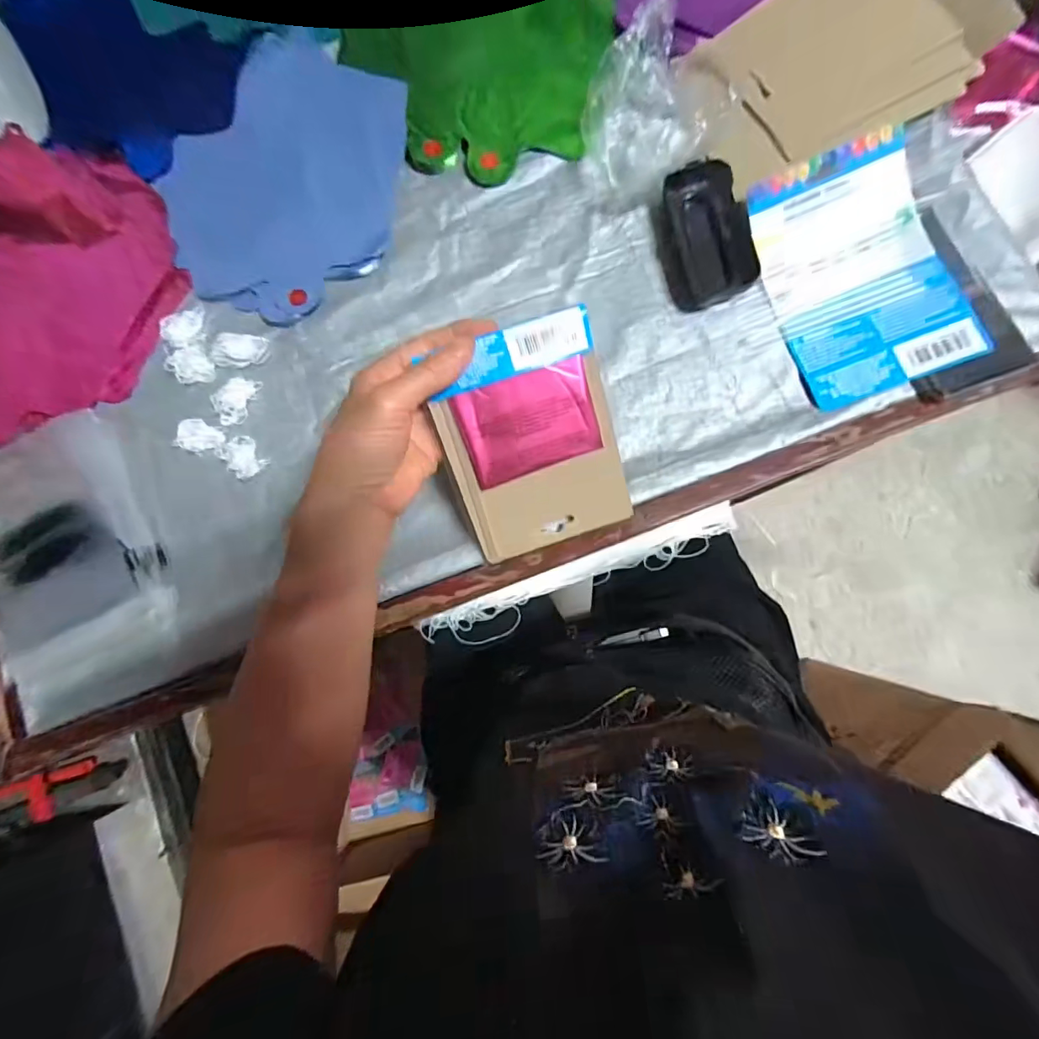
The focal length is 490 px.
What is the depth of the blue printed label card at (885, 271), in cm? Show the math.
Edge pixels: (812, 163), (906, 385)
Actual size ≈ 17.9 cm
Size in the image = √((906 - 812)² + (385 - 163)²) = 241 px
Distance from the camera = focal length × actual size / size in the image = 490 × 17.9 / 241 = 36.4 cm
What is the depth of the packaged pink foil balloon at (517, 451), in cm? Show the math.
Edge pixels: (495, 331), (561, 542)
Actual size ≈ 15.2 cm
Size in the image = √((561 - 495)² + (542 - 331)²) = 221 px
Distance from the camera = focal length × actual size / size in the image = 490 × 15.2 / 221 = 33.7 cm
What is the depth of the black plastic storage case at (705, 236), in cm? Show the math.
Edge pixels: (688, 164), (718, 304)
Actual size ≈ 11.7 cm
Size in the image = √((718 - 688)² + (304 - 164)²) = 143 px
Distance from the camera = focal length × actual size / size in the image = 490 × 11.7 / 143 = 40.1 cm
